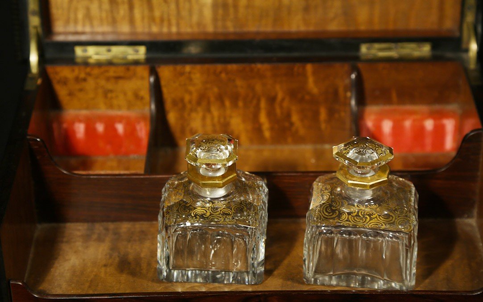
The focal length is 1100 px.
Question: Straight-line distance, the brass hinge located at 110,54 to the faceted glass stopper located at 362,153? Use cm.
Answer: 26.9

Question: Tell me how far it is between the glass perfume bottle located at 361,222 and pixel 335,44. Use cm.
Answer: 22.1

Question: Is the distance from the camera to the glass perfume bottle located at 361,222 greater than the distance to the brass hinge located at 110,54?
Answer: No.

Question: Depth of the faceted glass stopper located at 362,153 from the viewer? Use cm.
Answer: 68.9

Question: What's the depth of pixel 34,96 in this frame? Use cm.
Answer: 82.5

Question: Compute the norm of the vector from pixel 34,96 to pixel 68,63. Use cm.
Answer: 5.1

Question: What's the distance from my viewpoint to pixel 116,45? Use cm.
Answer: 87.1

Question: Is pixel 68,63 in excess of 200 centimetres from the lens?
Answer: No.

